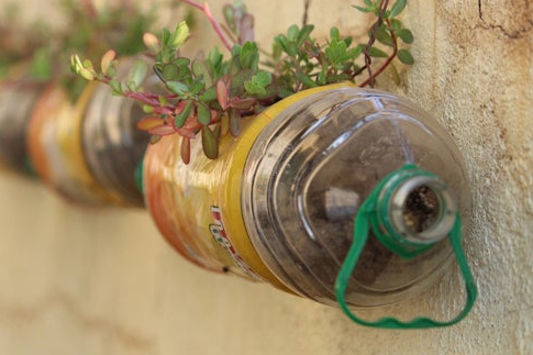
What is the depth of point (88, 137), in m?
1.300
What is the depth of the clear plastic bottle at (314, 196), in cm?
71.1
